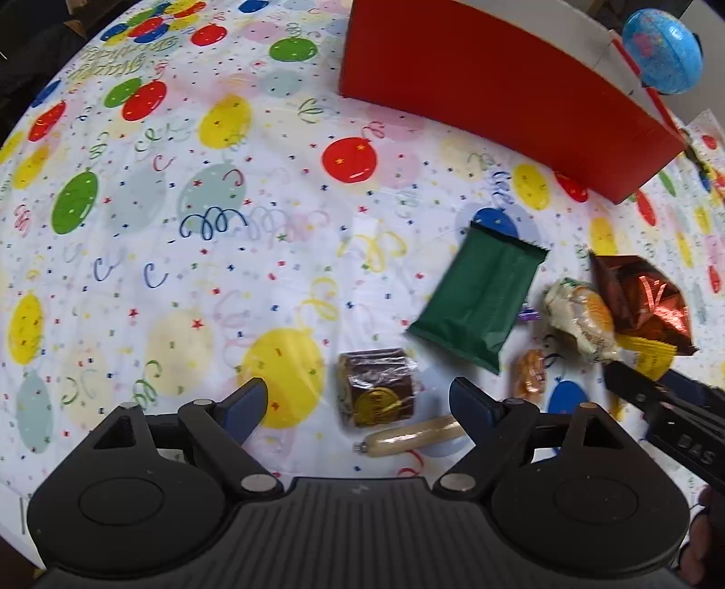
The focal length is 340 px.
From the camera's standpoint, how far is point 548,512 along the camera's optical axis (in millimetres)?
46

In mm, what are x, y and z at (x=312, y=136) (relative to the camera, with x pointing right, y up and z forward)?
(-32, 112, 209)

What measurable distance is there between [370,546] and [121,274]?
7.53 inches

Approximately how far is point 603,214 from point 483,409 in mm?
247

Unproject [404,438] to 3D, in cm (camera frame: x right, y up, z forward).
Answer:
(2.2, -6.5, 15.1)

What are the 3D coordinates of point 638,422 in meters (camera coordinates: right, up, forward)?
(0.217, -0.094, 0.184)

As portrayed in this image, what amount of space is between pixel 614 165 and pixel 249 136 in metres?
0.287

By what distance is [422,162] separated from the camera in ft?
0.710

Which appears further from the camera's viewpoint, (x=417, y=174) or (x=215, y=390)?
(x=417, y=174)

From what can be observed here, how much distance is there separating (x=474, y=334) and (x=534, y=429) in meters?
0.081

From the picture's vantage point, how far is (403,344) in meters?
0.176

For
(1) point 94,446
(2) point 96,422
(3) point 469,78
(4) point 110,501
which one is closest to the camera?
(4) point 110,501

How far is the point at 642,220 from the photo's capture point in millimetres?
252

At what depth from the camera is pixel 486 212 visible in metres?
0.213

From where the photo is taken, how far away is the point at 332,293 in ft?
0.584

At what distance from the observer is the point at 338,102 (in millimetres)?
224

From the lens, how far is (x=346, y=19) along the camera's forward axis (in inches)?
10.79

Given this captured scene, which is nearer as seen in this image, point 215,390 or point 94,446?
point 94,446

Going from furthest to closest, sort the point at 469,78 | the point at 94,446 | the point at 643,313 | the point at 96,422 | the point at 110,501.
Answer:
the point at 469,78 > the point at 643,313 > the point at 96,422 > the point at 94,446 > the point at 110,501

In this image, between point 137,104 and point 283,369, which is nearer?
point 283,369

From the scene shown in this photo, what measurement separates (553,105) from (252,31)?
0.944 ft

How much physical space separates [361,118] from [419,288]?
0.438ft

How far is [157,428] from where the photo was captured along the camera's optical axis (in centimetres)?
8.2
